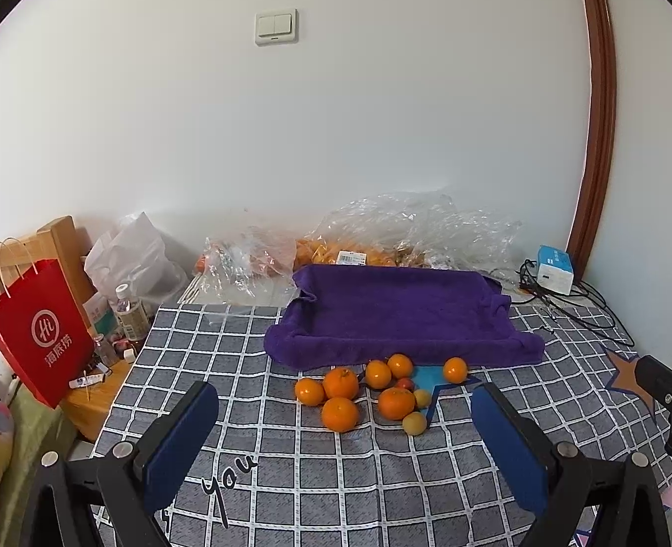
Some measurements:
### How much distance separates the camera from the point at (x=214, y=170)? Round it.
~0.62 m

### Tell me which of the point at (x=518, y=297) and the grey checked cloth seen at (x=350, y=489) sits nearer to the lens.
the grey checked cloth seen at (x=350, y=489)

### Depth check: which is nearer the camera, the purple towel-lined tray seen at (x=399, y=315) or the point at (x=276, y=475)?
the point at (x=276, y=475)

